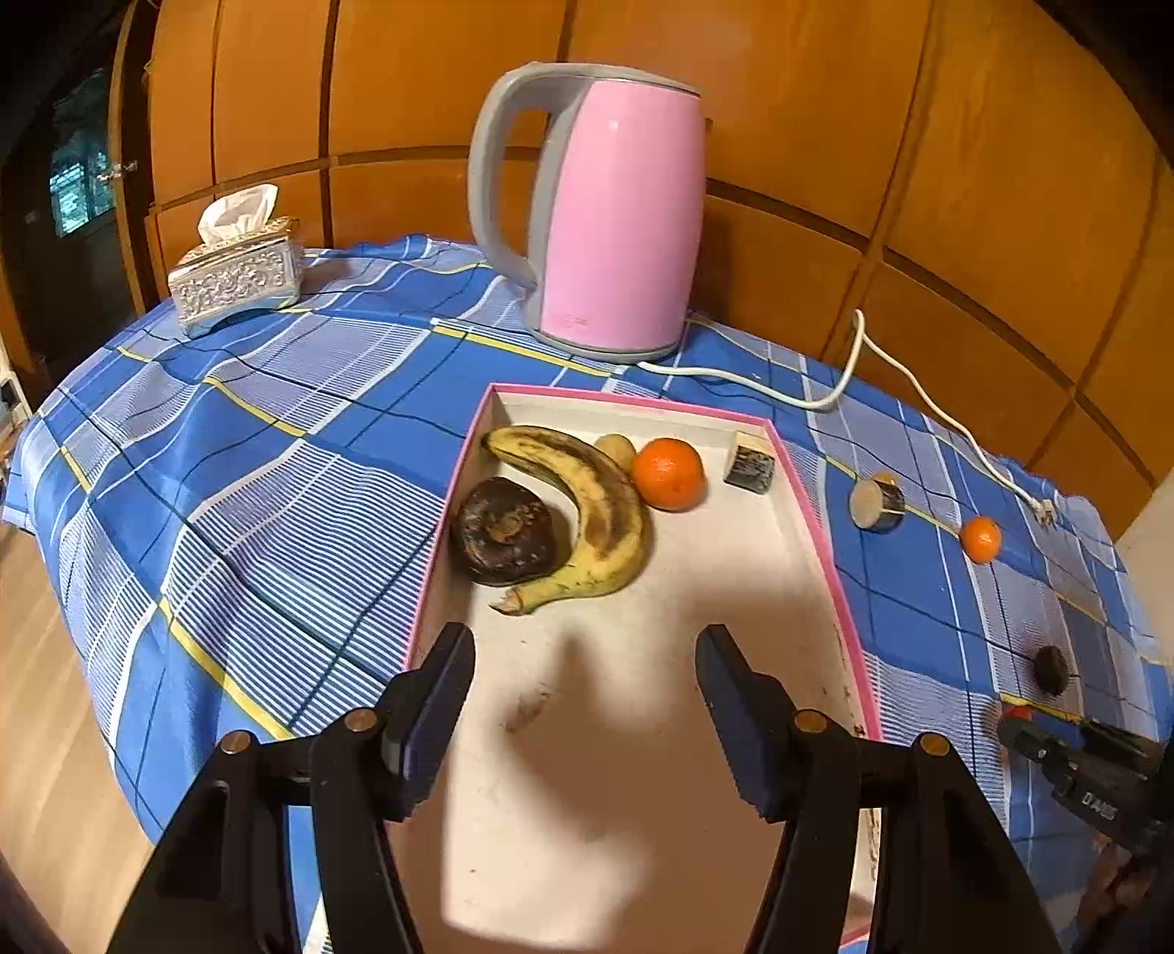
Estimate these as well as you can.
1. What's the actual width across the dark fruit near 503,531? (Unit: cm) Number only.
4.6
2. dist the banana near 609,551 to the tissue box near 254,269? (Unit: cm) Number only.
50.4
